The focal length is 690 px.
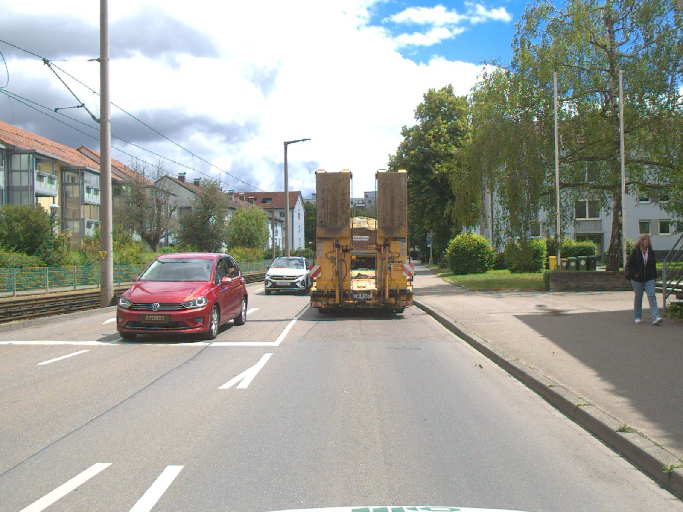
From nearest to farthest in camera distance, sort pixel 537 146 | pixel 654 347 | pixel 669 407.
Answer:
pixel 669 407 → pixel 654 347 → pixel 537 146

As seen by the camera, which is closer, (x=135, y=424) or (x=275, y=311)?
(x=135, y=424)

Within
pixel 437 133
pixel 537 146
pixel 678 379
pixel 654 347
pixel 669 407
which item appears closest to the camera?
pixel 669 407

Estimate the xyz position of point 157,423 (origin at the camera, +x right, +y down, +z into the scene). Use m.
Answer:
(-1.72, 1.50, 6.52)

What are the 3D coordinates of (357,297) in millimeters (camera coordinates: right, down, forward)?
(402, 947, 16702)

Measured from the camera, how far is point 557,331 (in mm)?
12899

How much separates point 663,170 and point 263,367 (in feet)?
81.4

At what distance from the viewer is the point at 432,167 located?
62.5 m

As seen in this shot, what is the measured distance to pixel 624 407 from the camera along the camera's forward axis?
658cm

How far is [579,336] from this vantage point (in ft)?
39.0

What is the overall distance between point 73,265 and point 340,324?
85.1 feet

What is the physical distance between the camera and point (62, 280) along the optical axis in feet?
120

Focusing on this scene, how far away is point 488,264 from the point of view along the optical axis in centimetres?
4528

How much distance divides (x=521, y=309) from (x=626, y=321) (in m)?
4.61

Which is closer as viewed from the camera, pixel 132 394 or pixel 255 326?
pixel 132 394

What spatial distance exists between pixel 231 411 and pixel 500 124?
23595 millimetres

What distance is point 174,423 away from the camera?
659 cm

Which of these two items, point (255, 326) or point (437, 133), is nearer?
point (255, 326)

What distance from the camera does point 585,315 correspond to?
15.8 meters

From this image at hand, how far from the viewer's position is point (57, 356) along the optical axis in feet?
36.6

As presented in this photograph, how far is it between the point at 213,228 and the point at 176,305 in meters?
50.7

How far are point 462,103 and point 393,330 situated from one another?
62.6ft

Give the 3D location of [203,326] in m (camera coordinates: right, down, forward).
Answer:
(-2.56, 1.26, 12.95)
